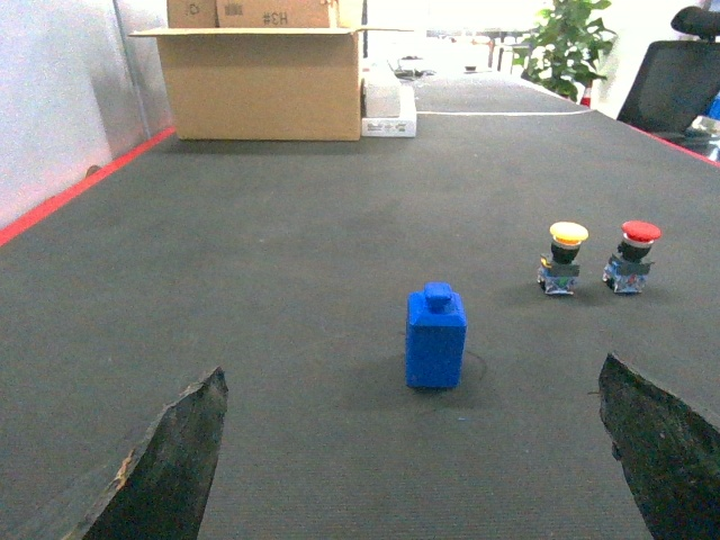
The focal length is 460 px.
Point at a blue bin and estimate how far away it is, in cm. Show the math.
Position in the image: (435, 314)
Opposite edges: (406, 335), (465, 335)
Apparent size = 465 - 406 = 59 px
Real size ~ 4.7 cm
Distance from the camera = focal length * real size / apparent size = 460 * 4.7 / 59 = 36.6 cm
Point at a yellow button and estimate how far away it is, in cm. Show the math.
Position in the image: (568, 233)
Opposite edges: (550, 233), (587, 233)
Apparent size = 587 - 550 = 37 px
Real size ~ 3.8 cm
Distance from the camera = focal length * real size / apparent size = 460 * 3.8 / 37 = 47.2 cm
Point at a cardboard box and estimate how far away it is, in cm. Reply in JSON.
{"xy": [198, 17], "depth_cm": 102.1}
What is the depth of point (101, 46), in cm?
96.9
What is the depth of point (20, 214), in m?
0.749
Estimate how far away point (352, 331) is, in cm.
46.9
